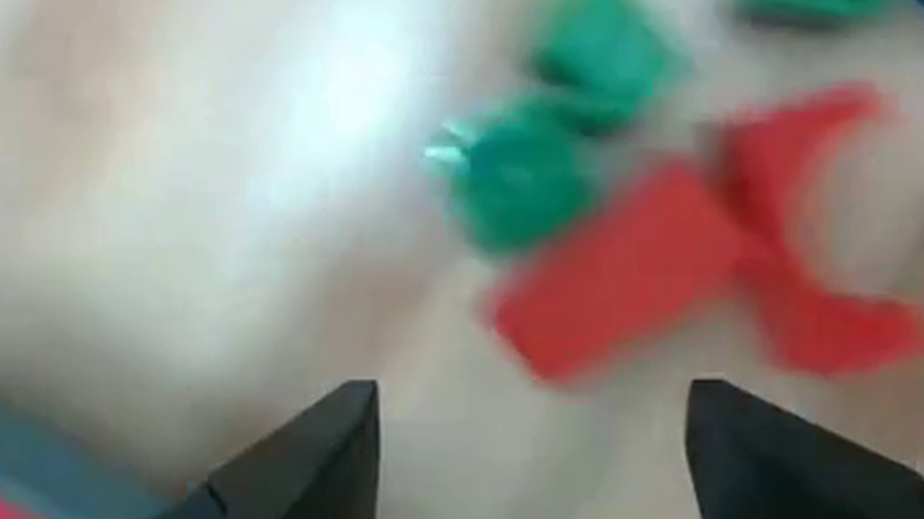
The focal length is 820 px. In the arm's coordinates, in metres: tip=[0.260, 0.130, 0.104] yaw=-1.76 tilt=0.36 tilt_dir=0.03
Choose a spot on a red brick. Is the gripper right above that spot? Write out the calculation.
Red brick: pixel (616, 282)
Spot straight below the gripper: (531, 353)
Error right in the picture ≈ 0.020 m
Error up in the picture ≈ 0.018 m
Picture right, in the arm's axes = (cos(yaw), sin(yaw)) = (cos(-1.76), sin(-1.76)) = (-0.188, -0.982)
Picture up, in the arm's axes = (-sin(yaw), cos(yaw)) = (0.982, -0.188)
Move = error right × picture right + error up × picture up = 0.020 × (-0.188, -0.982) + 0.018 × (0.982, -0.188) = (0.014, -0.023) m
Target = tip + move = (0.260, 0.130) + (0.014, -0.023) = (0.274, 0.107) m
Distance to move = √(0.014² + (-0.023)²) = 0.027 m
Lined up (within 0.02 m)? 0.027 ≥ 0.02, so no
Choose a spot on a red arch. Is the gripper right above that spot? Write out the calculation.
Red arch: pixel (773, 218)
Spot straight below the gripper: (531, 353)
Error right in the picture ≈ 0.054 m
Error up in the picture ≈ 0.032 m
Picture right, in the arm's axes = (cos(yaw), sin(yaw)) = (cos(-1.76), sin(-1.76)) = (-0.188, -0.982)
Picture up, in the arm's axes = (-sin(yaw), cos(yaw)) = (0.982, -0.188)
Move = error right × picture right + error up × picture up = 0.054 × (-0.188, -0.982) + 0.032 × (0.982, -0.188) = (0.021, -0.059) m
Target = tip + move = (0.260, 0.130) + (0.021, -0.059) = (0.281, 0.071) m
Distance to move = √(0.021² + (-0.059)²) = 0.063 m
Lined up (within 0.02 m)? 0.063 ≥ 0.02, so no
